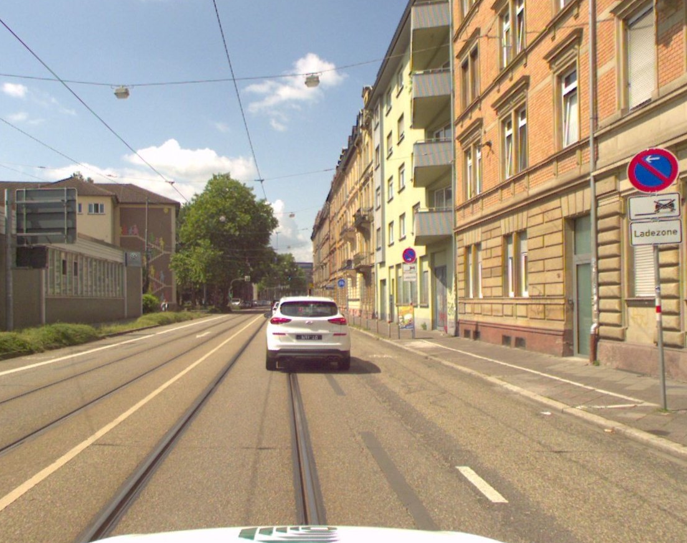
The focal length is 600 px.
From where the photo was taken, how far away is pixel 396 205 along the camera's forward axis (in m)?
36.8

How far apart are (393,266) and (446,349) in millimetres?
20120

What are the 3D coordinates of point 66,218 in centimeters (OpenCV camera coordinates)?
(-1323, -249, 2745)

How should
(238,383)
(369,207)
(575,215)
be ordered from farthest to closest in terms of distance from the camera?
(369,207)
(575,215)
(238,383)

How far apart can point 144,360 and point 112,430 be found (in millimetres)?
8591

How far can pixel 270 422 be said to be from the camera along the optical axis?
23.8 ft

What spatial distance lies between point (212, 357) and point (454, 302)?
12.0 metres

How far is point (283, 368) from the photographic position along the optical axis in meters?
13.2

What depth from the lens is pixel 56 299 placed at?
33675 mm

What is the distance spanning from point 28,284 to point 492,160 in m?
23.5

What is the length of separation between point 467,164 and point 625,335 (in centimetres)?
1197

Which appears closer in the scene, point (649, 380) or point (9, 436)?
point (9, 436)

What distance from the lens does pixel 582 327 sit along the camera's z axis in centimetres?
1531

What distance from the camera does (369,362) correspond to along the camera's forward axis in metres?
15.2

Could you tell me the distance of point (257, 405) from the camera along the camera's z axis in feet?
28.0

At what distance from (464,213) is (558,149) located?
7641 mm

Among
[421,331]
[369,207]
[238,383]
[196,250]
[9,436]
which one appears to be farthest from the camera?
[196,250]

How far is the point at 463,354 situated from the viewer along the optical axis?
16700mm

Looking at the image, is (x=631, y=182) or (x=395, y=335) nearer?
(x=631, y=182)

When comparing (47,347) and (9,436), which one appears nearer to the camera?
(9,436)

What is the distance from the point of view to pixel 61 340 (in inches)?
816

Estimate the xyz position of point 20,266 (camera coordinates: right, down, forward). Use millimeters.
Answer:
(-15352, -238, 27024)

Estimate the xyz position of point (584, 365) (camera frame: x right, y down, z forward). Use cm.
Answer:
(499, 198, 1333)
